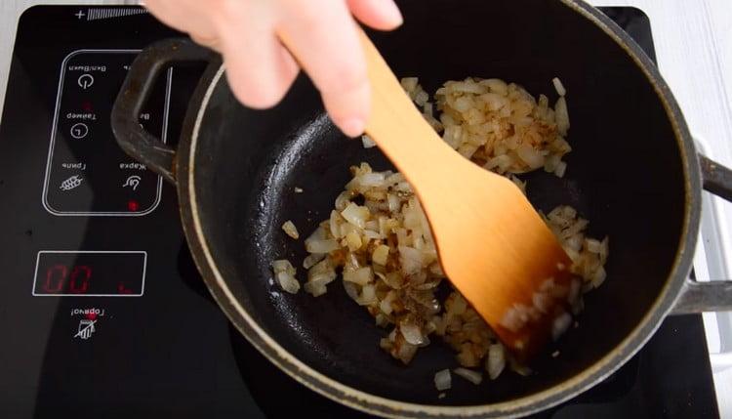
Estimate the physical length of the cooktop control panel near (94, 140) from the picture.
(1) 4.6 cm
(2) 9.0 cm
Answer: (2)
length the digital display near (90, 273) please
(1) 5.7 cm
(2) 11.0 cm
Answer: (1)
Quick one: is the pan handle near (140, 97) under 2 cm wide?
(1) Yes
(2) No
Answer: (2)
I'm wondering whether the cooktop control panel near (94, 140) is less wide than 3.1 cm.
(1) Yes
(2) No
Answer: (2)
